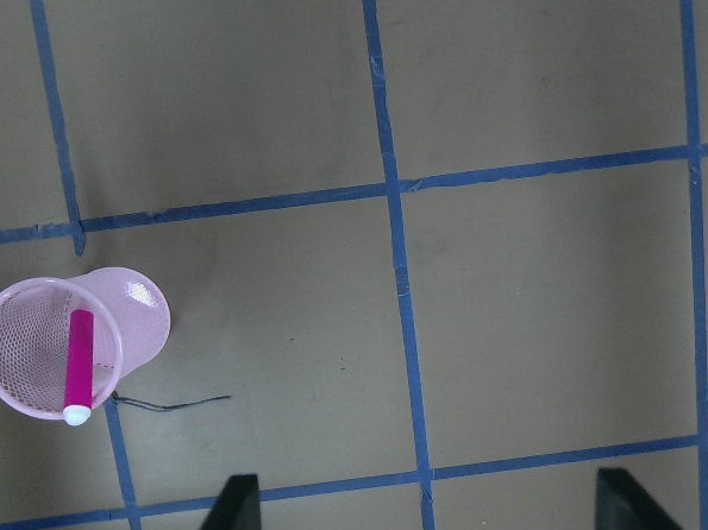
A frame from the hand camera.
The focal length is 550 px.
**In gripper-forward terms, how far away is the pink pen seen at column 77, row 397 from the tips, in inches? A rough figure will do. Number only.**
7

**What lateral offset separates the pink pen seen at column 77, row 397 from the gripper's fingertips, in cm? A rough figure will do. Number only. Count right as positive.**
-20

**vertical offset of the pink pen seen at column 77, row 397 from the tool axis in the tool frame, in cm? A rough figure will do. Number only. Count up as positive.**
-3

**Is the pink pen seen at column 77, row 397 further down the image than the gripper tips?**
no

